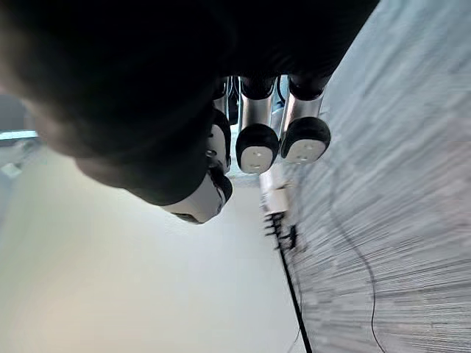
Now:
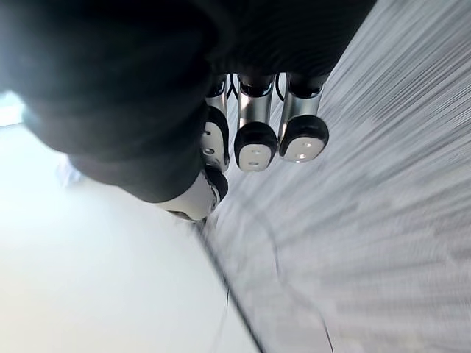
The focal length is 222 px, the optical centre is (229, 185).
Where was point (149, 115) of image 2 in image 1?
on the gripper
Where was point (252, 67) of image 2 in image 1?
on the gripper
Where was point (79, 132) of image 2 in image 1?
on the gripper
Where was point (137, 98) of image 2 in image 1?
on the gripper
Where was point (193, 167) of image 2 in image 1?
on the gripper
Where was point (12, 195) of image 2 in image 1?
hidden
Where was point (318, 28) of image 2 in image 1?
on the gripper
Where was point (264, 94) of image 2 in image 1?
on the gripper
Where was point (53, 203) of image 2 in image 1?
hidden
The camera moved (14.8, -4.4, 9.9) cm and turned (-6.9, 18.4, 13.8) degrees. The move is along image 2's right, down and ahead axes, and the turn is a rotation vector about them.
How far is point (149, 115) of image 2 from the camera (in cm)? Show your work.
Match in image 1: it moves with the camera, so can't triangulate
Depth by eye ≈ 6.9 cm
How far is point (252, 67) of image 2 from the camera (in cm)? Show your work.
Match in image 1: it moves with the camera, so can't triangulate
Depth by eye ≈ 7.2 cm
